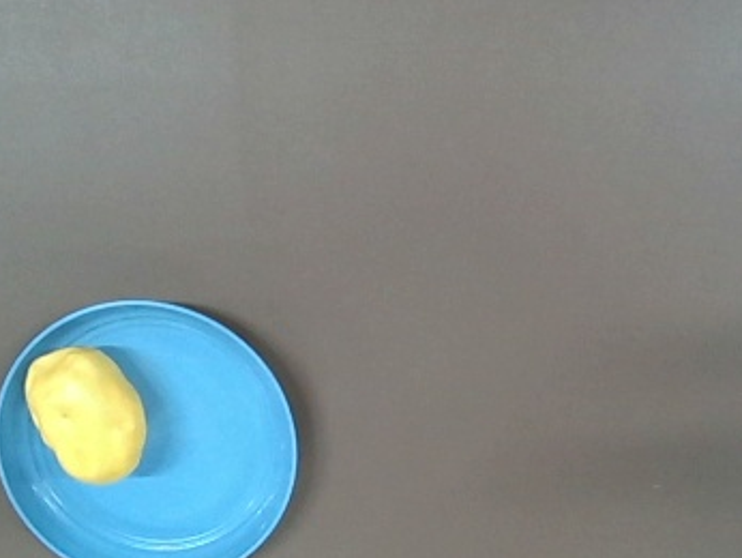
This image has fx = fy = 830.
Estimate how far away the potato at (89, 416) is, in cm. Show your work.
True size ≈ 9.0 cm
Edges: (57, 350), (121, 479)
Apparent size = √((121 - 57)² + (479 - 350)²) = 144 px
Depth = focal length · true size / apparent size = 830 · 9.0 / 144 = 51.9 cm
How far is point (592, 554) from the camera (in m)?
0.58
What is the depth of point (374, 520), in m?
0.57
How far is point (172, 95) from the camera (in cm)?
52.0
